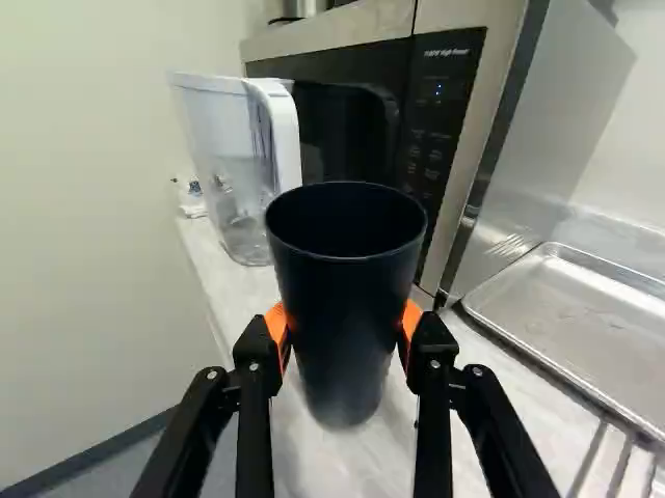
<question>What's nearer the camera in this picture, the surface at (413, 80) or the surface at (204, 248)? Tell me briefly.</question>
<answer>the surface at (413, 80)</answer>
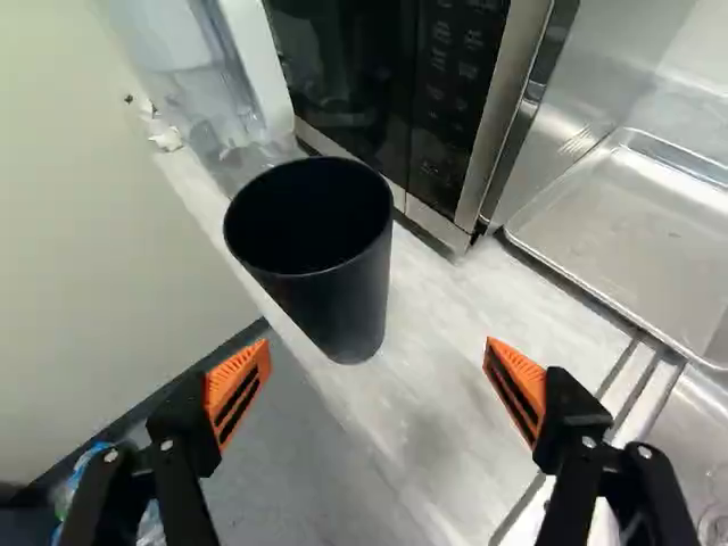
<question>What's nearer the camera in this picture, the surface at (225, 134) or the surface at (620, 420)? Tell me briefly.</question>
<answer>the surface at (620, 420)</answer>
